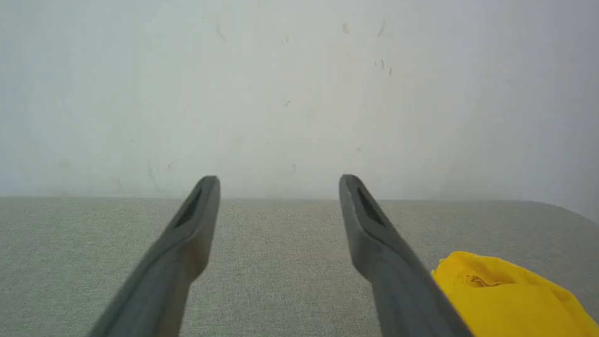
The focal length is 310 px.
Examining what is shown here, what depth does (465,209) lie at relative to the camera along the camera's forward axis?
0.515 meters

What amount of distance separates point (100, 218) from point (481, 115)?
0.688 m

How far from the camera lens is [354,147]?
24.03 inches

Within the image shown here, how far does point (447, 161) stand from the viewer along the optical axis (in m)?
0.670

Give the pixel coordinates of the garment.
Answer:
(504, 310)

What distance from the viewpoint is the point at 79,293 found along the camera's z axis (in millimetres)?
272

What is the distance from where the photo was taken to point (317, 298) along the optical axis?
300mm

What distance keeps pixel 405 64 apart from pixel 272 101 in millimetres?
248

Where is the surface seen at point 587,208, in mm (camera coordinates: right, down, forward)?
(768, 106, 832)

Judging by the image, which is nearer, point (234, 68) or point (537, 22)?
point (234, 68)

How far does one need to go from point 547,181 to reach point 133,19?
3.080 ft

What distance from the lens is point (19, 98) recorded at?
0.454 metres

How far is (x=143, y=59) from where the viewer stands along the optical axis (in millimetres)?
463

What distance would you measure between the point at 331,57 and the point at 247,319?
41.3 cm

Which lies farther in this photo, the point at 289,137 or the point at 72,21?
the point at 289,137

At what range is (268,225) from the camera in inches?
15.88

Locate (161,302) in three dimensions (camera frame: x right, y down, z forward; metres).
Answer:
(-0.028, 0.027, 0.064)
